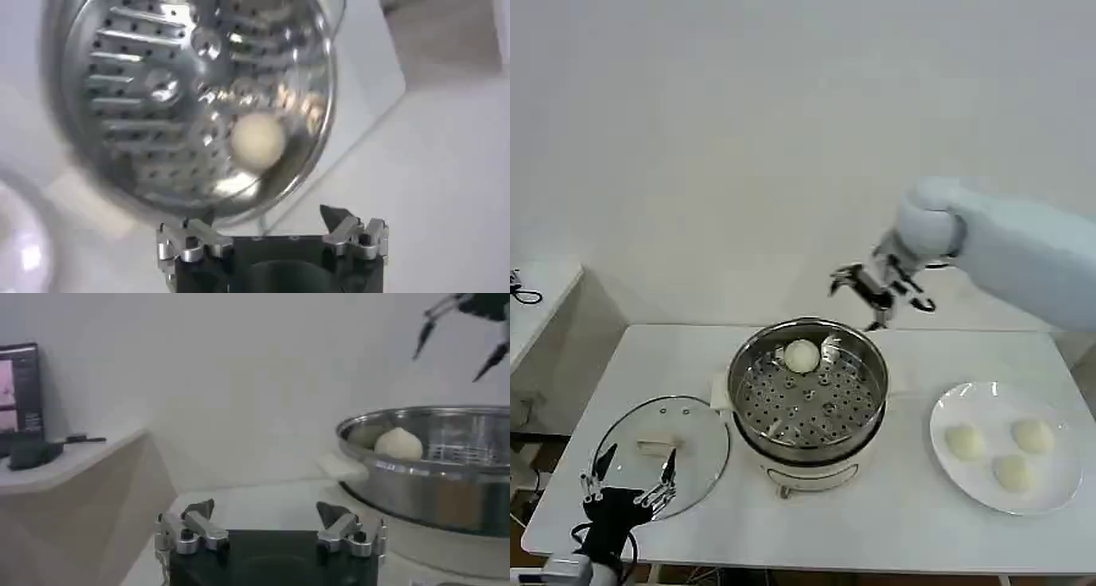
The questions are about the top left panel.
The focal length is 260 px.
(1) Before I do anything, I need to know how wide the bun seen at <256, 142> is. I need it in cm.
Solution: 7 centimetres.
